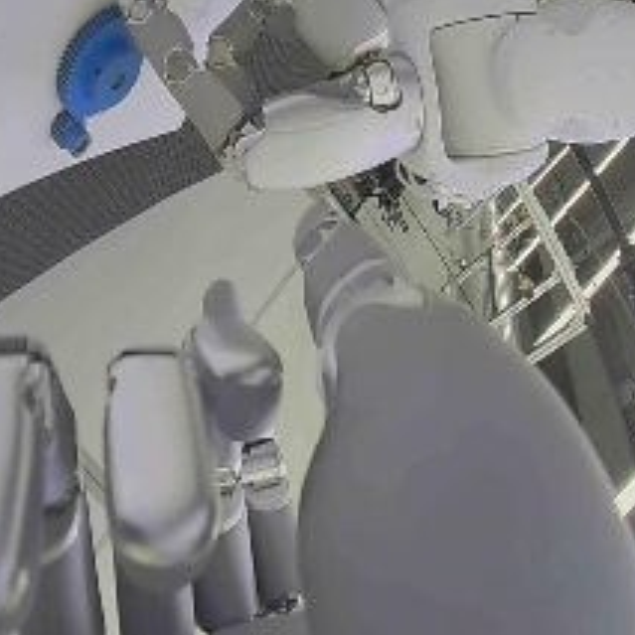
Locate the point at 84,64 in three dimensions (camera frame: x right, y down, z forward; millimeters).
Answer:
(-127, -115, 186)

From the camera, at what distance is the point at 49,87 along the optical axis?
189mm

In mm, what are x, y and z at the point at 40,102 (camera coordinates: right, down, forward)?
(-159, -103, 190)

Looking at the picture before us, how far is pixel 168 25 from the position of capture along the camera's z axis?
0.17m

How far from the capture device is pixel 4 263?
25.9 centimetres

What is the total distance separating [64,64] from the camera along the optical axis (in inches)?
7.20

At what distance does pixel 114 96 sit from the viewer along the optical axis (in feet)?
0.71

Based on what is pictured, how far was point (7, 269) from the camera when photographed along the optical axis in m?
0.27

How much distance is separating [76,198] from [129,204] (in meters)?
0.11

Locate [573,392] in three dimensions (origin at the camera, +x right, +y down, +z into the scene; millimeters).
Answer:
(1586, 339, 2156)

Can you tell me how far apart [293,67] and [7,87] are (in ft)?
1.35

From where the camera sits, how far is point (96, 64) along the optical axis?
191 mm

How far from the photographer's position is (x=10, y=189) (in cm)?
21.3

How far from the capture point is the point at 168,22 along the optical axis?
0.17 metres
